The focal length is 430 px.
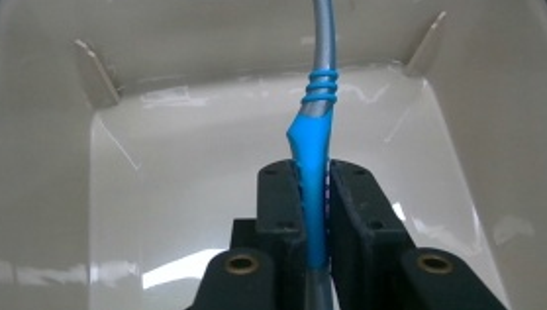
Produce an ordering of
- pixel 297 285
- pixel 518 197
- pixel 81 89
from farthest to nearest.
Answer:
1. pixel 81 89
2. pixel 518 197
3. pixel 297 285

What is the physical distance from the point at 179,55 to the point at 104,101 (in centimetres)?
4.2

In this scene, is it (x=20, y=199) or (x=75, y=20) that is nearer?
(x=20, y=199)

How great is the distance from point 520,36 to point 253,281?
0.492ft

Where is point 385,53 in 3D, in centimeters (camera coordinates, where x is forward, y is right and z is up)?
(21.9, 5.7, 5.2)

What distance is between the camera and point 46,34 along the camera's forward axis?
160 mm

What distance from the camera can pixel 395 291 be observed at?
0.072 m

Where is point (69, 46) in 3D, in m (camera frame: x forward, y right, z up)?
(0.174, -0.083, 0.044)

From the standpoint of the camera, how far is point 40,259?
143 mm

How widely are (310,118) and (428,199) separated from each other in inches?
4.75

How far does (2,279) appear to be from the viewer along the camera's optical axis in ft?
0.395

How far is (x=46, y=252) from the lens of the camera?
14.7 centimetres

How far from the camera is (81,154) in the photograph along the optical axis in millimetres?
189

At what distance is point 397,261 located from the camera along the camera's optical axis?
7.1cm

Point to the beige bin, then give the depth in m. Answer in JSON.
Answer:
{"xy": [8, 128], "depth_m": 0.134}

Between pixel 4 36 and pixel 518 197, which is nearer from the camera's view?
pixel 4 36

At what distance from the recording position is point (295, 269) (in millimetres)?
75

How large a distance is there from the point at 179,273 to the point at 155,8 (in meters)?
0.110
